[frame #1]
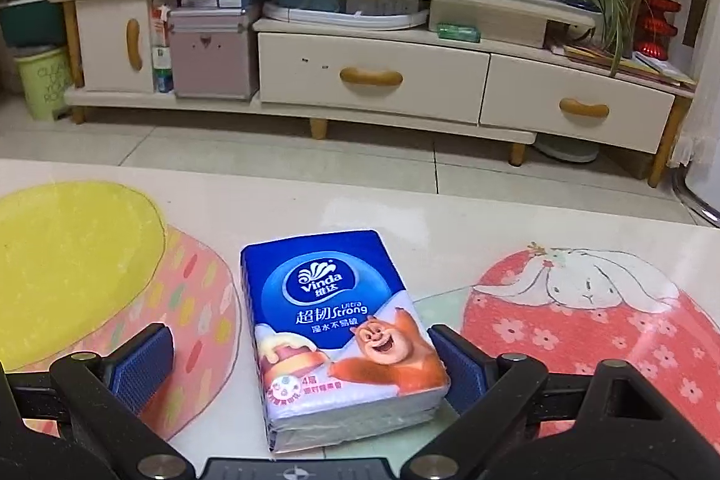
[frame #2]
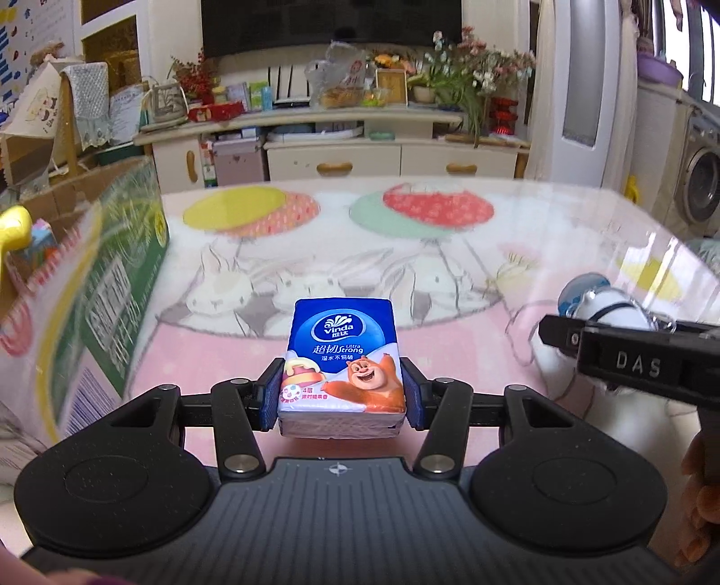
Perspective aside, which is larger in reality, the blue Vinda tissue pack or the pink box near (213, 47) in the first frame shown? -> pink box
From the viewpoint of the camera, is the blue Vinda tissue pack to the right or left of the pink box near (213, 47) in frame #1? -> right
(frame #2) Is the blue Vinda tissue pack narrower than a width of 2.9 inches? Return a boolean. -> true
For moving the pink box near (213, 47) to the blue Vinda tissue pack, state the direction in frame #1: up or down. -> down
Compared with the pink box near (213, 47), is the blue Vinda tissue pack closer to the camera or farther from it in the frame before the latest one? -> closer
